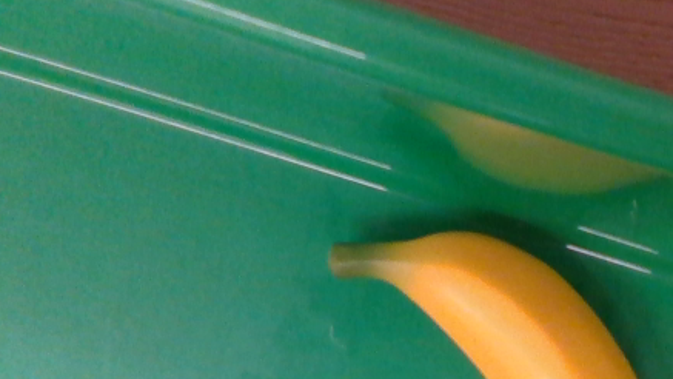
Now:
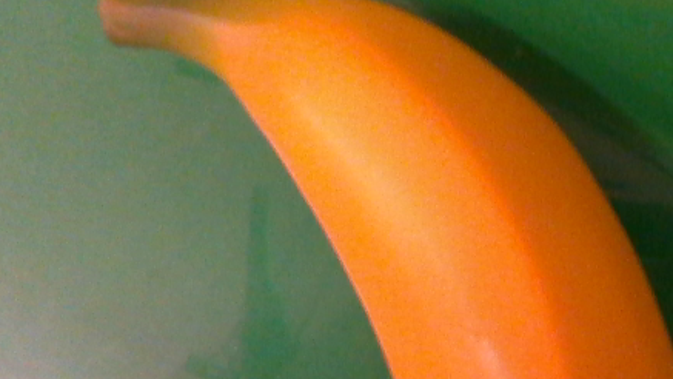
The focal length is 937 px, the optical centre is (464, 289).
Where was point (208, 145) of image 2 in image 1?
[380, 307]
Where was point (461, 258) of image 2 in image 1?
[526, 350]
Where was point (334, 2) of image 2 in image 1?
[438, 241]
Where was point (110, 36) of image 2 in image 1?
[335, 276]
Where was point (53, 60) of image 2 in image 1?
[297, 285]
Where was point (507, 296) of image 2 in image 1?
[549, 362]
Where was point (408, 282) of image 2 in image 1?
[505, 364]
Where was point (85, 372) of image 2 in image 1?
out of view
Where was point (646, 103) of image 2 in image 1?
[590, 235]
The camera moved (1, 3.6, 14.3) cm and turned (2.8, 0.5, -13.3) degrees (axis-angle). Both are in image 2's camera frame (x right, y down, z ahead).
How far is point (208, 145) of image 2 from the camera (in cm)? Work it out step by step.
In image 1: (380, 307)
Lens distortion: small
Without the rotation = (380, 307) rotated by (-2.8, -0.5, 13.3) degrees = (364, 332)
Disparity in y = 332 − 145 = 187 px
Pixels from centre = 332 − 289 = 43 px
Depth = (focal length × move down − pixels from centre × move ahead) / disparity = (937 × 3.6 − 43 × 14.3) / 187 = (3373.2 − 614.9) / 187 = 2758.3 / 187 = 14.8 cm
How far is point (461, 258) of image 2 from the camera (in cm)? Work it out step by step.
In image 1: (526, 350)
Lens distortion: small
Without the rotation = (526, 350) rotated by (-2.8, -0.5, 13.3) degrees = (497, 407)
Disparity in y = 407 − 258 = 149 px
Pixels from centre = 407 − 289 = 118 px
Depth = (focal length × move down − pixels from centre × move ahead) / disparity = (937 × 3.6 − 118 × 14.3) / 149 = (3373.2 − 1687.4) / 149 = 1685.8 / 149 = 11.3 cm
